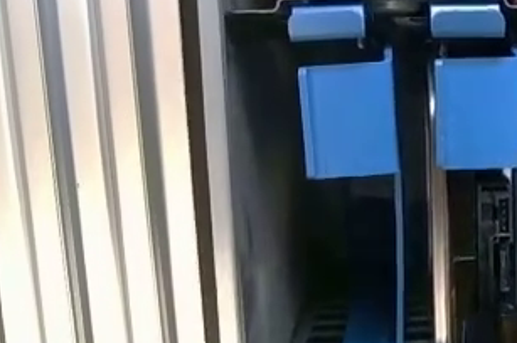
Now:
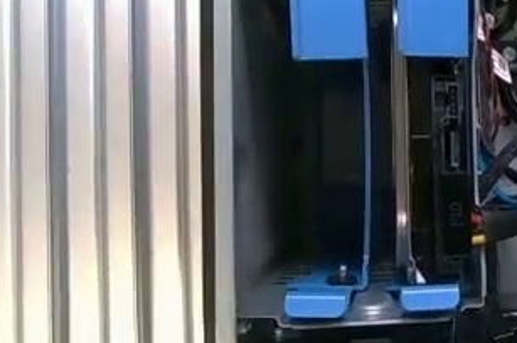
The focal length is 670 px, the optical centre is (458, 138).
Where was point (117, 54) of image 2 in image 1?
[116, 59]
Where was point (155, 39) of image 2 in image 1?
[158, 41]
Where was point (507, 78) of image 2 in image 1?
out of view
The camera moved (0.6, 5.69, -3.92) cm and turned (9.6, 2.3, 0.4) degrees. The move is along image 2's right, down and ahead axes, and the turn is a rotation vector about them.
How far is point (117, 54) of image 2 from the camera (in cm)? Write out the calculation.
In image 1: (116, 59)
Lens distortion: small
With the camera's turn undone = (116, 59) rotated by (-9.6, -2.3, -0.4) degrees = (83, 174)
Disparity in y = 174 - 54 = 120 px
Pixels from centre = 174 - 138 = 36 px
Depth = (focal length * move down - pixels from centre * move ahead) / disparity = (670 * 5.69 - 36 * (-3.92)) / 120 = (3812.3 - (-141.12)) / 120 = 3953.42 / 120 = 32.9 cm
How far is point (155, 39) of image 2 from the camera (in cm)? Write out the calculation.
In image 1: (158, 41)
Lens distortion: small
With the camera's turn undone = (158, 41) rotated by (-9.6, -2.3, -0.4) degrees = (128, 155)
Disparity in y = 155 - 39 = 116 px
Pixels from centre = 155 - 138 = 17 px
Depth = (focal length * move down - pixels from centre * move ahead) / disparity = (670 * 5.69 - 17 * (-3.92)) / 116 = (3812.3 - (-66.64)) / 116 = 3878.94 / 116 = 33.4 cm
